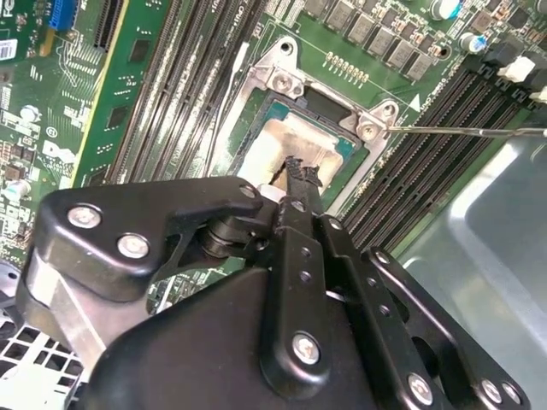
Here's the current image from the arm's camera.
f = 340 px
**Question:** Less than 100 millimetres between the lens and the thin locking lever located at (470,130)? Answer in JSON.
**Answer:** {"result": false}

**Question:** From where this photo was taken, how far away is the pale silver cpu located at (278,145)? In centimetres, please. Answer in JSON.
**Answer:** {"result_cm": 16.0}

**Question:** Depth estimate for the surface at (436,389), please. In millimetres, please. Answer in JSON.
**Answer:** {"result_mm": 68}

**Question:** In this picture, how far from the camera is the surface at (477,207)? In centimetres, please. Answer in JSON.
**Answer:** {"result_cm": 17.5}

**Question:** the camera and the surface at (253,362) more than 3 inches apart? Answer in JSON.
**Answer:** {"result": false}

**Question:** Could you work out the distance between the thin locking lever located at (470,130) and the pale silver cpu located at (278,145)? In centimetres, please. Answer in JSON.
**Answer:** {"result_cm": 9.0}

